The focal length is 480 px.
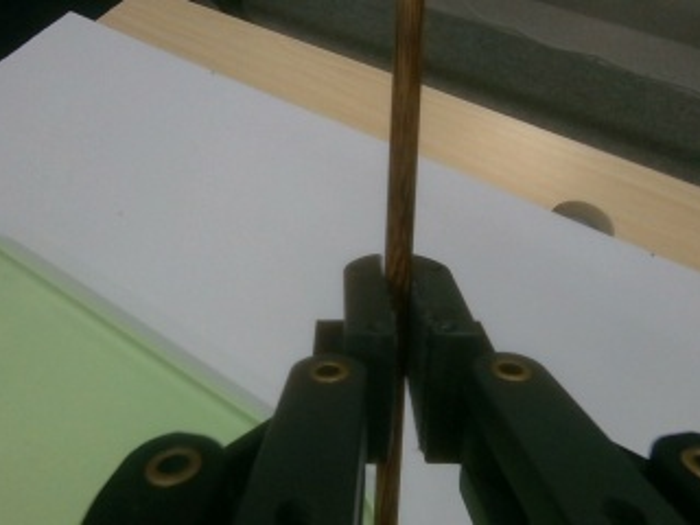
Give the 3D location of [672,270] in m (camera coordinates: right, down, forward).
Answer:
(0.217, 0.005, 0.318)

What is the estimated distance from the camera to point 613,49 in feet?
5.088

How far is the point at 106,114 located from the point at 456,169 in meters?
0.315

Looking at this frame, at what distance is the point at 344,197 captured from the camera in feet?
1.192

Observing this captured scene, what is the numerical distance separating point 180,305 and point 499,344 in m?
0.214

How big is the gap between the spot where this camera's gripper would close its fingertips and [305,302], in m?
0.214

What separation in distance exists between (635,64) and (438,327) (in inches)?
71.20

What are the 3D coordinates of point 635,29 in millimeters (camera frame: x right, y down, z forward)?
(962, -786, 1591)

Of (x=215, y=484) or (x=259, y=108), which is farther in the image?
(x=259, y=108)

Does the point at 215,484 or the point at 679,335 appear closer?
the point at 215,484

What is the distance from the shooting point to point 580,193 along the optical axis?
0.371m

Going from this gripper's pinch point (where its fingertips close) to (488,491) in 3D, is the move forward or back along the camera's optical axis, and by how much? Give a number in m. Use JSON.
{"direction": "back", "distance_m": 0.047}

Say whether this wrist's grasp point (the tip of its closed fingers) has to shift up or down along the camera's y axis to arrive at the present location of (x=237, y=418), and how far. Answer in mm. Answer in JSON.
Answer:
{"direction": "down", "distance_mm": 87}

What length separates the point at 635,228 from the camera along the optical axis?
0.354 meters

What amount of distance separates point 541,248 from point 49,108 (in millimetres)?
446

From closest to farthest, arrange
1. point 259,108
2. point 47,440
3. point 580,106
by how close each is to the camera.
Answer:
1. point 47,440
2. point 259,108
3. point 580,106

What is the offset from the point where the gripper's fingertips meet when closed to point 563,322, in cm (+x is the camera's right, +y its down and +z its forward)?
(12.8, 3.2, 19.2)

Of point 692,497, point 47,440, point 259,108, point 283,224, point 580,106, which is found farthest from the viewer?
point 580,106

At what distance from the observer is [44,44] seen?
48.5 centimetres

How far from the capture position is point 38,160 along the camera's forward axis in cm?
40.4

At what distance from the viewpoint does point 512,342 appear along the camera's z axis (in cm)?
29.9

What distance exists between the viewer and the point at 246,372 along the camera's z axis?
0.983 ft

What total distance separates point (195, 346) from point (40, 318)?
11.4 centimetres

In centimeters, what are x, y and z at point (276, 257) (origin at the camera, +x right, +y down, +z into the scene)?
(-5.2, -0.4, 34.1)

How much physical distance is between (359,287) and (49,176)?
401 mm

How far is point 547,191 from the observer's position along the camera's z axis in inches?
14.70

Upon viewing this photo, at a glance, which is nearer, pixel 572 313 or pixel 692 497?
pixel 692 497
